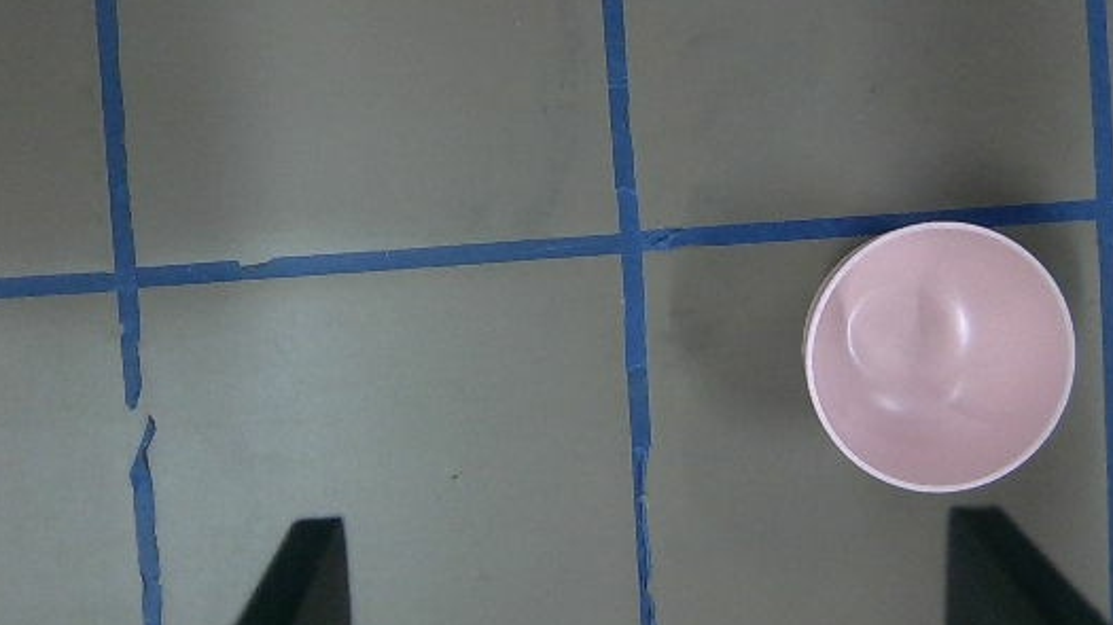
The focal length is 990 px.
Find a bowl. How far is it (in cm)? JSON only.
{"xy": [938, 331], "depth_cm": 47.6}
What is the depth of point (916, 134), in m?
0.477
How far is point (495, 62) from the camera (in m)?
0.469
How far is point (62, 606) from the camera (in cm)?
47.5
